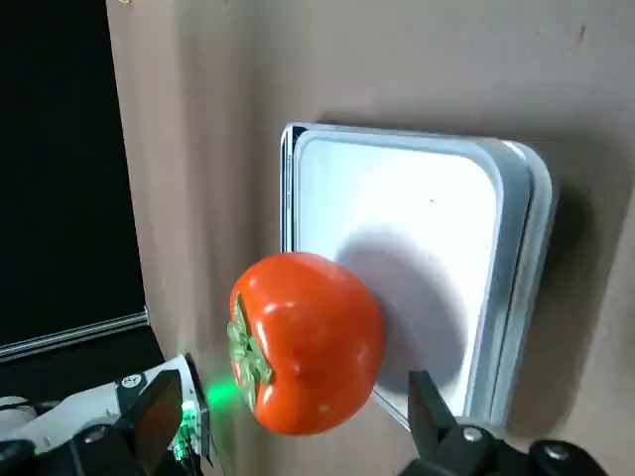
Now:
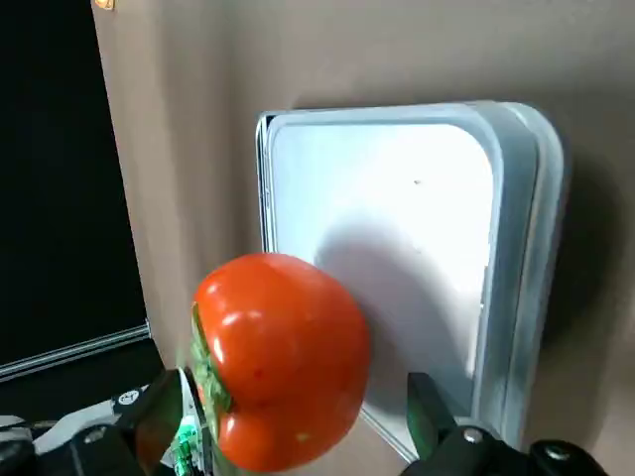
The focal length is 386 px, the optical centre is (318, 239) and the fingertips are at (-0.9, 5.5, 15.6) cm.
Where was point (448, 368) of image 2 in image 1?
[450, 353]
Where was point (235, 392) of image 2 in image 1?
[275, 367]
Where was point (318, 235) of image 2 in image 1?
[340, 237]
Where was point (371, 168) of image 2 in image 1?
[391, 184]
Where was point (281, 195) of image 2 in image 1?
[305, 199]
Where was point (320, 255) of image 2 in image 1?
[341, 255]
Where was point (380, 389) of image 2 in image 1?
[390, 372]
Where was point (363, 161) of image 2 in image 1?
[385, 178]
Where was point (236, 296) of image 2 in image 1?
[275, 288]
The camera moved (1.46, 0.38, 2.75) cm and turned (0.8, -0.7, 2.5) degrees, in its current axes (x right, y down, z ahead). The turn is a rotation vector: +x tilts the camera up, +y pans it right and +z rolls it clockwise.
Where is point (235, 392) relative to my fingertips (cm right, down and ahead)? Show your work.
In image 1: (275, 367)
Lens distortion: small
With the camera's turn undone = (275, 367) rotated by (-0.8, 0.7, -2.5) degrees = (285, 375)
Parallax in x = 285 - 235 = 50 px
Pixels from centre = 285 - 318 = -33 px
Depth = (focal length · move right - pixels from centre · move ahead) / parallax = (386 · 1.46 - (-33) · 2.75) / 50 = (563.56 - (-90.75)) / 50 = 654.31 / 50 = 13.1 cm
Right of the camera = (x - centre x) · depth / focal length = (235 - 318) · 13.1 / 386 = -2.8 cm
Down from the camera = (y - centre y) · depth / focal length = (392 - 239) · 13.1 / 386 = 5.2 cm
From the fingertips = (right, down, depth) - fingertips = (-2.8, 5.2, 13.1) - (-0.9, 5.5, 15.6) = (-1.9, -0.3, -2.5) cm
Would closing now pinch that exact spot? yes
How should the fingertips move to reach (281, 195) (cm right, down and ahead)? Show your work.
In image 1: (305, 199)
Lens distortion: small
With the camera's turn undone = (305, 199) rotated by (-0.8, 0.7, -2.5) degrees = (308, 205)
Parallax in x = 308 - 281 = 27 px
Pixels from centre = 308 - 318 = -10 px
Depth = (focal length · move right - pixels from centre · move ahead) / parallax = (386 · 1.46 - (-10) · 2.75) / 27 = (563.56 - (-27.5)) / 27 = 591.06 / 27 = 21.9 cm
Right of the camera = (x - centre x) · depth / focal length = (281 - 318) · 21.9 / 386 = -2.1 cm
Down from the camera = (y - centre y) · depth / focal length = (195 - 239) · 21.9 / 386 = -2.5 cm
From the fingertips = (right, down, depth) - fingertips = (-2.1, -2.5, 21.9) - (-0.9, 5.5, 15.6) = (-1.2, -8.0, 6.3) cm
Would closing now pinch that exact spot? no
